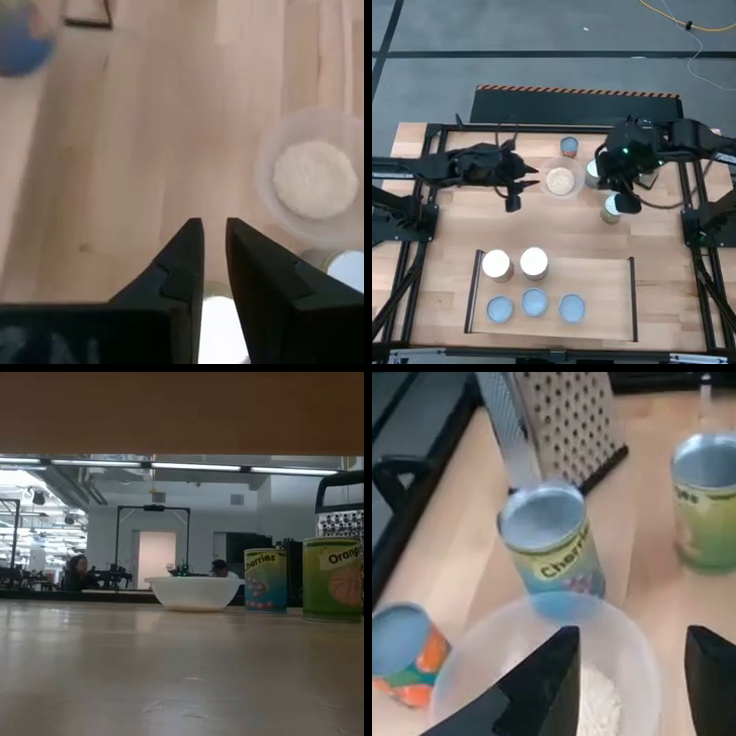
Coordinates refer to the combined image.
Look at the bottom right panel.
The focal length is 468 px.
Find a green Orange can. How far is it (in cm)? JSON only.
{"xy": [716, 499], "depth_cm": 33.1}
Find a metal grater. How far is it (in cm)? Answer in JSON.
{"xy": [548, 385], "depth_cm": 40.3}
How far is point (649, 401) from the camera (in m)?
0.577
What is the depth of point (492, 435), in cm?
59.4
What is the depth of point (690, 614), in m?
0.378
